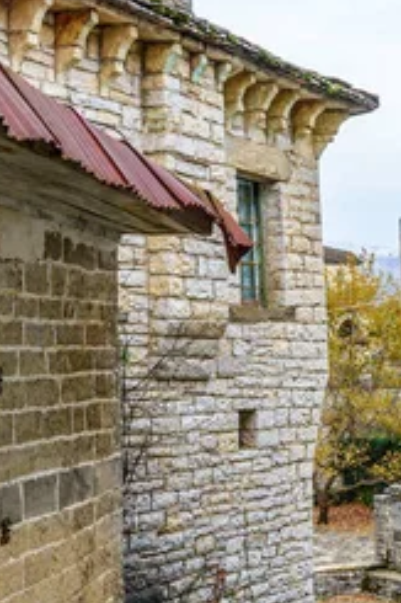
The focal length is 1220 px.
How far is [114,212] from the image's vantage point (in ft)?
21.8

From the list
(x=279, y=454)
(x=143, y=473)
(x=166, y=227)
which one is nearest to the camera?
(x=166, y=227)

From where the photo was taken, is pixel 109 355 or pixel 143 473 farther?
pixel 143 473

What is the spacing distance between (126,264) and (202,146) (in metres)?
1.35

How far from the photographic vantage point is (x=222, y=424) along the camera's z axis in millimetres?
10199

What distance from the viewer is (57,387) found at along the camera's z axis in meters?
6.58

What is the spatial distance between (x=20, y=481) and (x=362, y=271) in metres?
24.8

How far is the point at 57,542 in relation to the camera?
21.2ft

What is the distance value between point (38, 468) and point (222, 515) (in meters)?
4.13

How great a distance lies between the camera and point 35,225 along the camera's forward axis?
634 centimetres

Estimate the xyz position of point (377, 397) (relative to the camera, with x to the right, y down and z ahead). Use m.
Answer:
(4.14, 2.24, 28.51)

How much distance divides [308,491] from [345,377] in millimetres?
17346

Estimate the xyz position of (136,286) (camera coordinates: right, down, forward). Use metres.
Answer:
(-0.48, -0.10, 9.15)

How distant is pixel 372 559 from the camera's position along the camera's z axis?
26.1 metres

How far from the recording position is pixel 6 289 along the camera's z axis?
595cm

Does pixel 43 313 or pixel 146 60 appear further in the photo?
pixel 146 60

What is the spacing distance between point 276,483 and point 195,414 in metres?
1.77

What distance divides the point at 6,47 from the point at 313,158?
4.59m

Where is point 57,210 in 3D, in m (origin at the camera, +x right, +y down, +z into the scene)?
(-0.75, -0.47, 6.55)

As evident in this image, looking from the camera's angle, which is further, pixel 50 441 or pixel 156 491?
pixel 156 491

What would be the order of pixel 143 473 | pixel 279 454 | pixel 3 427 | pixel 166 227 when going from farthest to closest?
pixel 279 454, pixel 143 473, pixel 166 227, pixel 3 427

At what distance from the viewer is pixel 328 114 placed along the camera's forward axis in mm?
11760

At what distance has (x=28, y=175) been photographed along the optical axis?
17.6 feet
